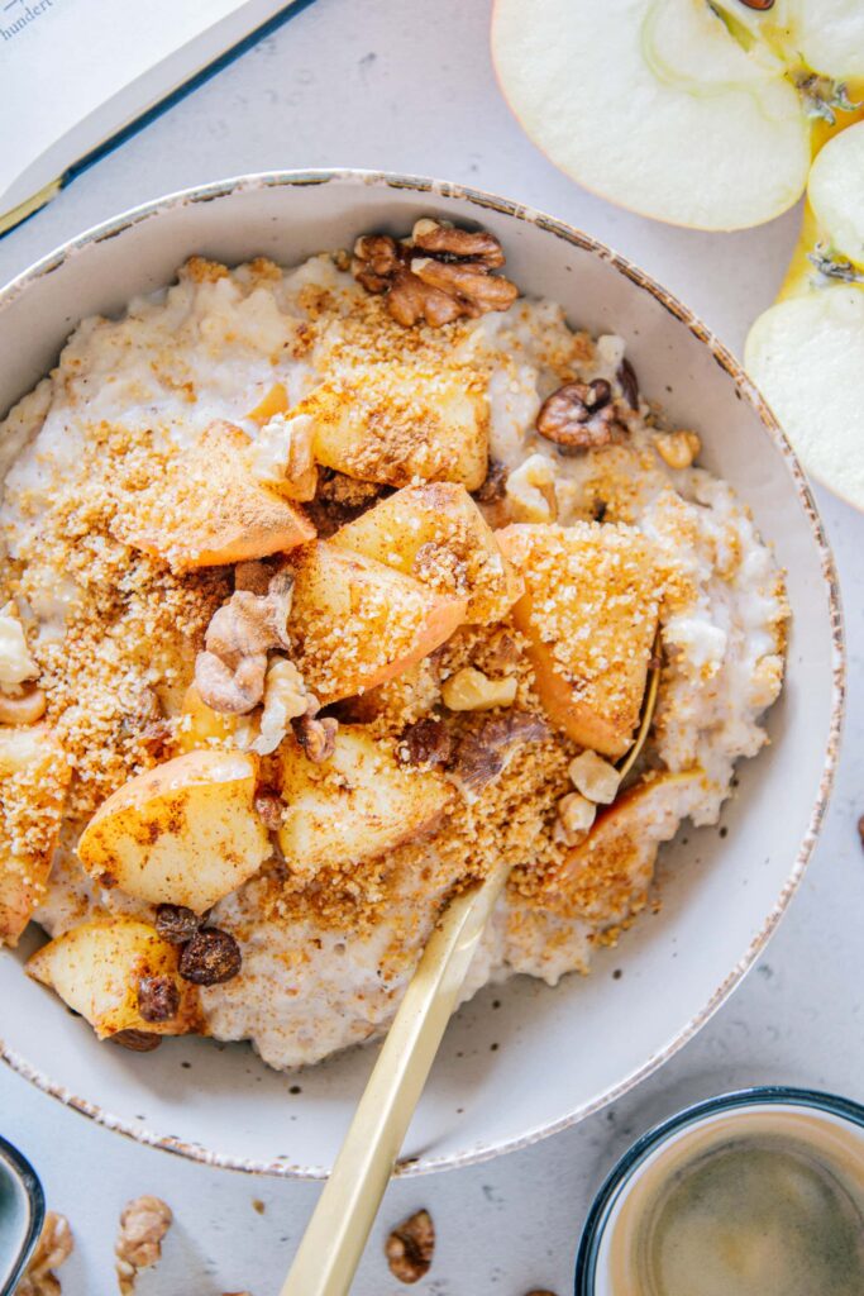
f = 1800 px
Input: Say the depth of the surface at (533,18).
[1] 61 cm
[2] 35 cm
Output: 2
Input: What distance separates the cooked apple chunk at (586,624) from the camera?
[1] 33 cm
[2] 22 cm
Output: 1
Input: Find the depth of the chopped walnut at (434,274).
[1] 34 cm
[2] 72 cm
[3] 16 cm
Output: 1
